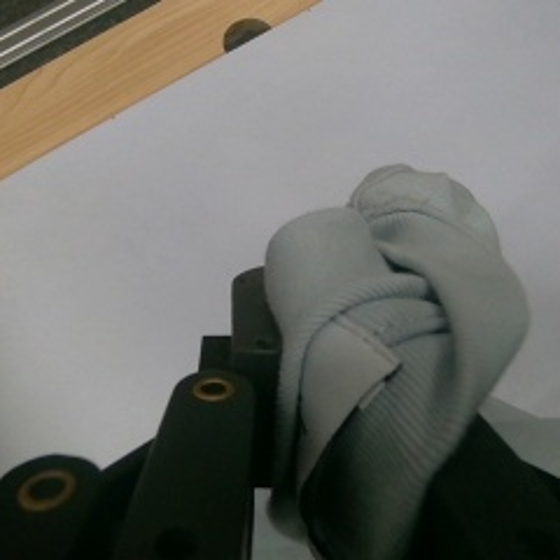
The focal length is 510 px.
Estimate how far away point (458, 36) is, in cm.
42.9
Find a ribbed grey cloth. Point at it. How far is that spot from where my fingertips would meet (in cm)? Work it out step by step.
Where the fingertips would meet: pixel (277, 309), depth ≈ 11.2 cm
Ribbed grey cloth: pixel (397, 299), depth ≈ 7.6 cm
Forward = object depth - fingertip depth = 7.6 - 11.2 = -3.6 cm
Right of the fingertips ≈ 1.5 cm
Down from the fingertips ≈ -0.4 cm
Distance = sqrt(forward^2 + right^2 + down^2) = sqrt((-3.6)^2 + 1.5^2 + (-0.4)^2) = 3.9 cm
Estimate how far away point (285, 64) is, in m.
0.43
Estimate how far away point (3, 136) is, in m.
0.45
